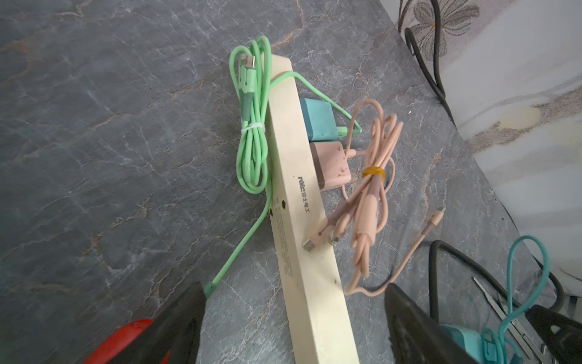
Operator: At what distance from the camera does the power strip located at column 296, row 176 appear (cm)? No need to be exact. Write numbers in words.
Robot: fourteen centimetres
Operator: the spot at pixel column 305, row 203 or the spot at pixel column 124, row 74 nearer to camera
Robot: the spot at pixel column 305, row 203
Operator: Which has the lower depth value, the spot at pixel column 270, row 171 or the spot at pixel column 131, row 349?
Robot: the spot at pixel column 131, row 349
Operator: Please tell me the depth of the spot at pixel column 83, row 15 as seen from the camera. (Unit: cm) No need to be exact. Write numbers in words.
Robot: sixteen centimetres
Operator: how far apart the spot at pixel column 76, row 84 and the power strip located at column 296, row 176
(Unit: cm) No need to be exact. Write numbers in words.
Robot: seventeen centimetres
Operator: How far away does the spot at pixel column 76, row 84 sit from the point where this was shot (cm)? No need to be exact. Write numbers in words.
Robot: fifteen centimetres
